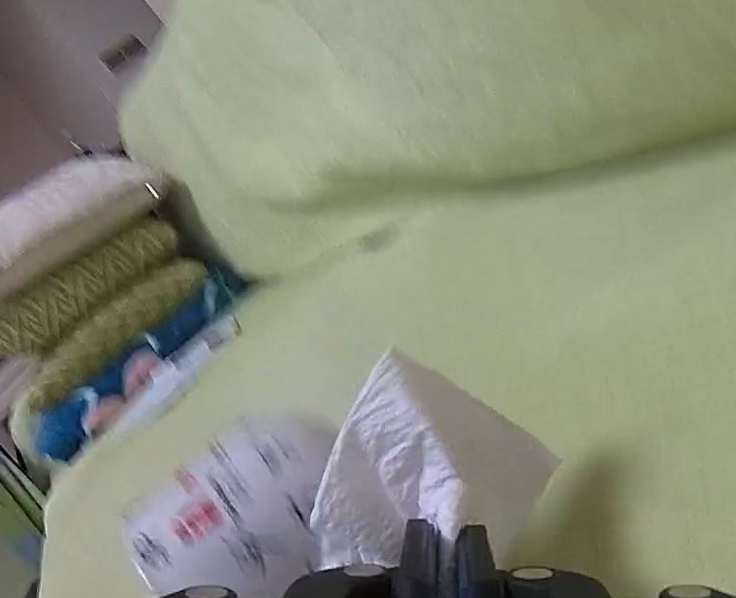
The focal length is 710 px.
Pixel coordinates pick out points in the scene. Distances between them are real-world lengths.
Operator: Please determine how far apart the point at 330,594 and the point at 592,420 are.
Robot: 0.180 m
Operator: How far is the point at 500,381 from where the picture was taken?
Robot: 0.321 m
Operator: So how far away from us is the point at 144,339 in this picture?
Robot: 1.241 m
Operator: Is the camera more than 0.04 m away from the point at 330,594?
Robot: Yes
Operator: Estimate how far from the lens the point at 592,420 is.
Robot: 0.247 m
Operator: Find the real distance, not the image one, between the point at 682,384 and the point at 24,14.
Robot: 3.383 m
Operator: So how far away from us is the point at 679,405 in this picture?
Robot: 0.217 m
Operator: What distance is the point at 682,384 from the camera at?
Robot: 0.225 m
